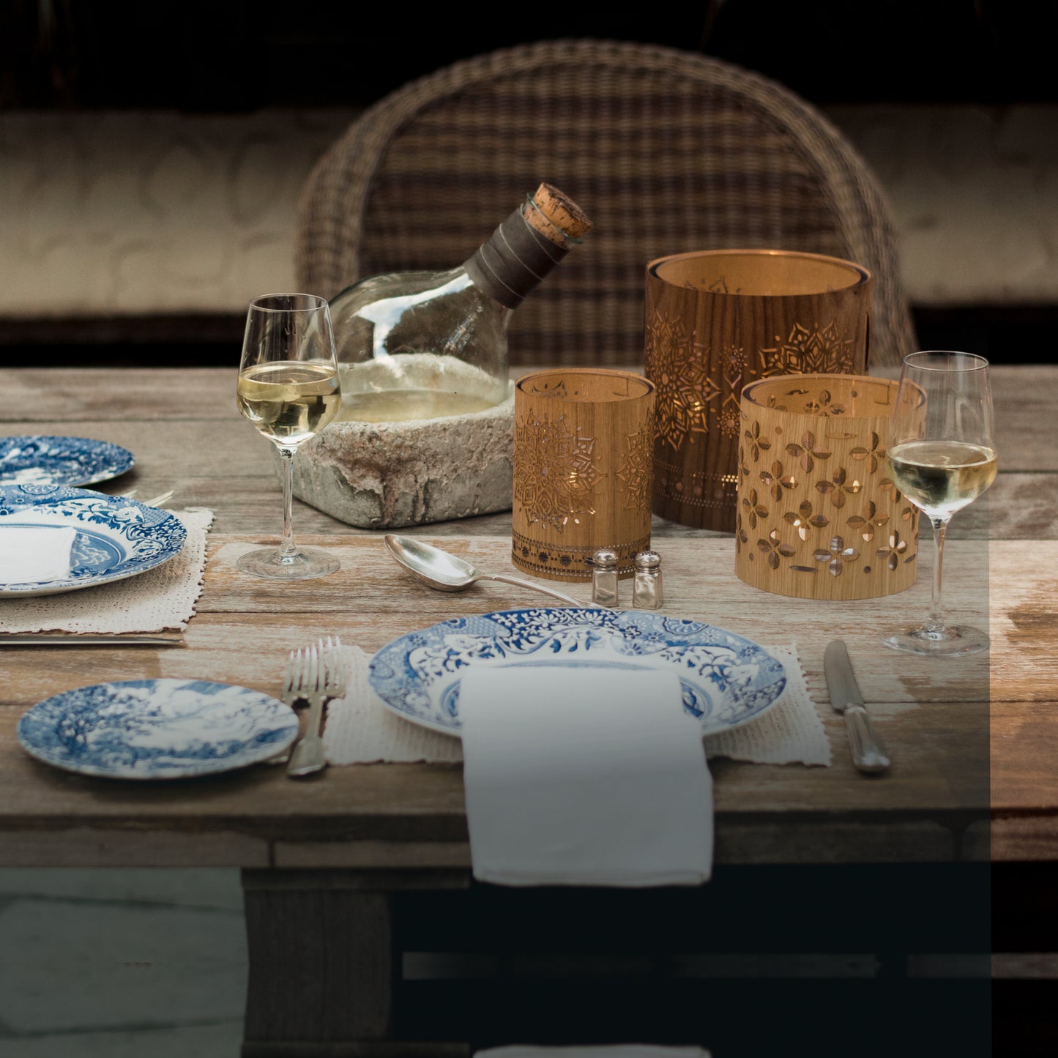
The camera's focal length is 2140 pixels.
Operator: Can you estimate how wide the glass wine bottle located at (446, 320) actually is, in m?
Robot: Width-wise, the glass wine bottle located at (446, 320) comes in at 0.13 meters.
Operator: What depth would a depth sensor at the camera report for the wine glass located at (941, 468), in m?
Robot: Along the camera's viewing axis, the wine glass located at (941, 468) is 1.48 meters out.
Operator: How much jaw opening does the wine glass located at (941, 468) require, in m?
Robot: The real width of the wine glass located at (941, 468) is roughly 0.07 meters.
